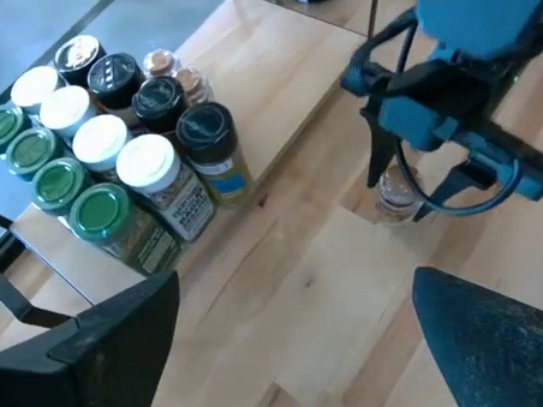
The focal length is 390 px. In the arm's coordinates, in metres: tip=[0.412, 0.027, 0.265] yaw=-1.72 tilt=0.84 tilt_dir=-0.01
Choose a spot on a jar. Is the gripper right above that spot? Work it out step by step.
Jar: pixel (159, 175)
Going straight down, the gripper lands at: (314, 379)
Offset right in the image ≈ -0.097 m
Offset up in the image ≈ 0.121 m
Image right, in the arm's axes = (cos(yaw), sin(yaw)) = (cos(-1.72), sin(-1.72)) = (-0.149, -0.989)
Image up, in the arm's axes = (-sin(yaw), cos(yaw)) = (0.989, -0.149)
Move = offset right × image right + offset up × image up = -0.097 × (-0.149, -0.989) + 0.121 × (0.989, -0.149) = (0.134, 0.078) m
New position = tip + move = (0.412, 0.027) + (0.134, 0.078) = (0.546, 0.105) m
Length of the move = √(0.134² + 0.078²) = 0.155 m
Lined up (within 0.02 m)? 0.155 ≥ 0.02, so no
